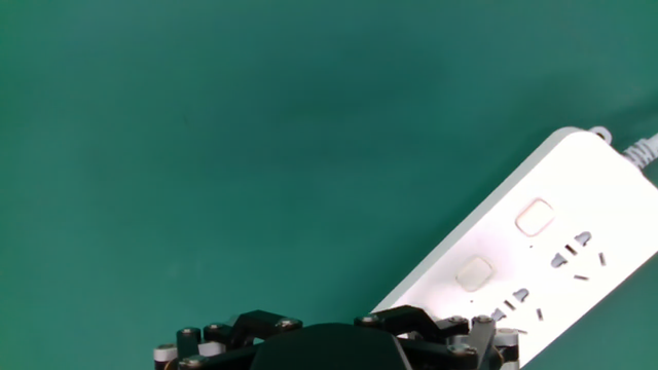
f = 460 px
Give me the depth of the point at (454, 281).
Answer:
Its depth is about 24.6 cm.
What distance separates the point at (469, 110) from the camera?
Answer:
25.4 cm or so.
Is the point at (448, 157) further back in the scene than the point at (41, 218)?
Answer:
No
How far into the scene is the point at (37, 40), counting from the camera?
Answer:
It's about 28.4 cm away.
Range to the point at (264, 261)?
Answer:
28.9 cm or so.
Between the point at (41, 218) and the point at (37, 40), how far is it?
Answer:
Looks like 11.3 cm.
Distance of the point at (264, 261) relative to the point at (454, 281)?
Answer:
11.5 cm
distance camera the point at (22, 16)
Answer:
About 28.2 cm from the camera.
